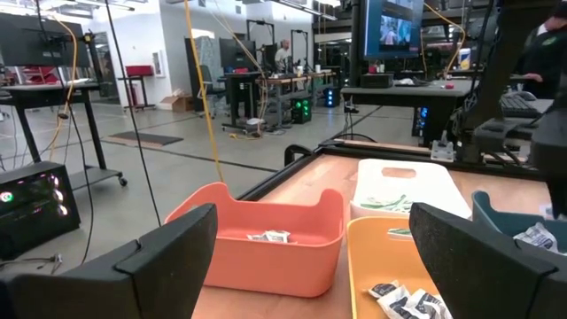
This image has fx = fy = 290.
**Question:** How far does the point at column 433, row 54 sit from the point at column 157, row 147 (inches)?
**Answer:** about 151.4 in

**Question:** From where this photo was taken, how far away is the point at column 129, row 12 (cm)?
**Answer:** about 455.5 cm

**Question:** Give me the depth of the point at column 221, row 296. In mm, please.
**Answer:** about 318 mm

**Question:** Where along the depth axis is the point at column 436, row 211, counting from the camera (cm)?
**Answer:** about 9.4 cm

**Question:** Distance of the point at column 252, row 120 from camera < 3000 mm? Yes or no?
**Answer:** no

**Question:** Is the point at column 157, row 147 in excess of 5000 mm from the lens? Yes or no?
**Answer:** no

